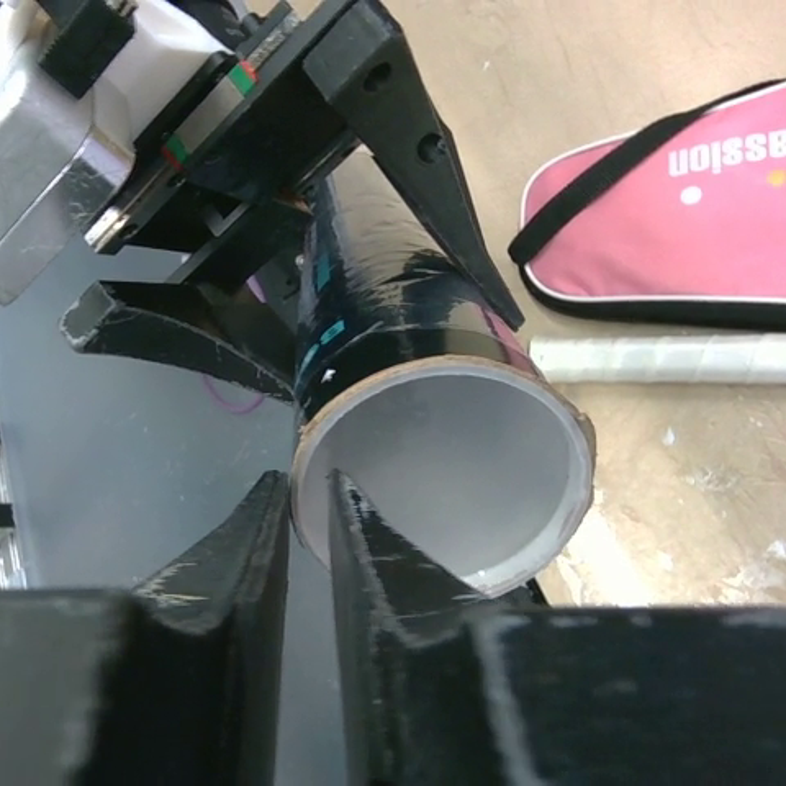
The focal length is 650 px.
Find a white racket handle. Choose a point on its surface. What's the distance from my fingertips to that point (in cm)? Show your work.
Where the fingertips would meet: pixel (308, 480), depth ≈ 14.9 cm
White racket handle: pixel (678, 357), depth ≈ 35.1 cm
Ahead = object depth - fingertip depth = 35.1 - 14.9 = 20.2 cm
Right of the fingertips ≈ 20.1 cm
Down from the fingertips ≈ -4.3 cm
Distance = √(ahead² + right² + down²) = √(20.2² + 20.1² + (-4.3)²) = 28.8 cm
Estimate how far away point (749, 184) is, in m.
0.337
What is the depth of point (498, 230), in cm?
44.4
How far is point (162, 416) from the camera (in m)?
0.604
